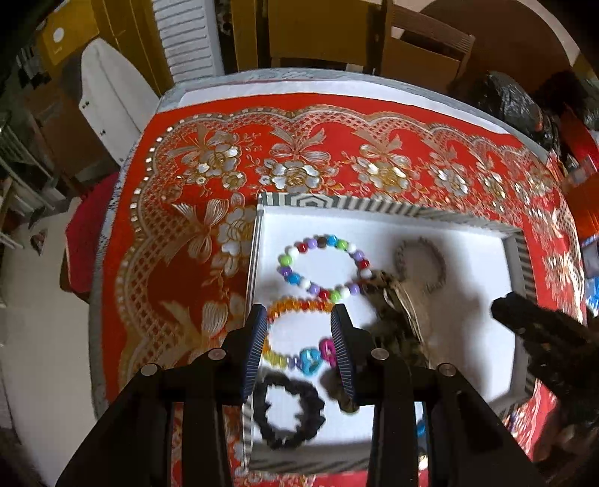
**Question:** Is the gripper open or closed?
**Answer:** Open

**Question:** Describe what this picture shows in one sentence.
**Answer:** A black gripper is held over a white tray with a striped rim, which holds beaded bracelets and hair ties and sits on a table with a red and gold floral tablecloth.

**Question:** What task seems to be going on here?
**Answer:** Picking up or sorting bracelets and hair ties

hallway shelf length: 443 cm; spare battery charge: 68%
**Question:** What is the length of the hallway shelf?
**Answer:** 443 cm

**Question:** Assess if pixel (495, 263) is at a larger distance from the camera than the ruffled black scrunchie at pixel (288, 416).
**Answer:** yes

